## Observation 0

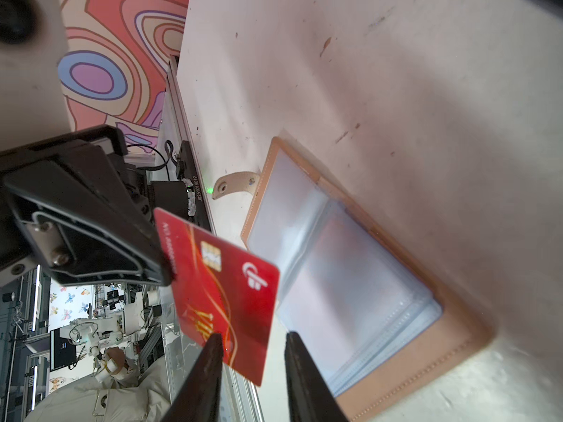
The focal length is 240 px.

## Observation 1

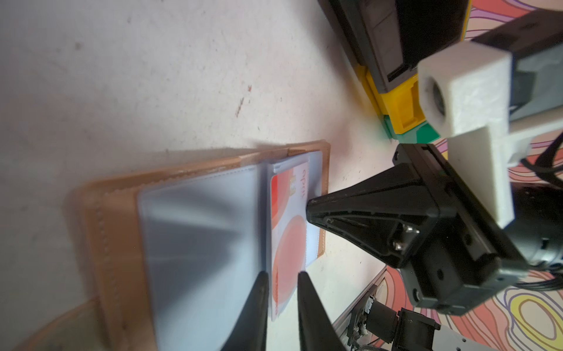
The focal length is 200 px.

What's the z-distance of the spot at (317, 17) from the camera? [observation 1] around 13.2 centimeters
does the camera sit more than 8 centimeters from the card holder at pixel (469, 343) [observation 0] yes
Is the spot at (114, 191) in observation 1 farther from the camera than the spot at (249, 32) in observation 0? no
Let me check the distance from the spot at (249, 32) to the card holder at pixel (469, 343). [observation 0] around 26.1 centimeters
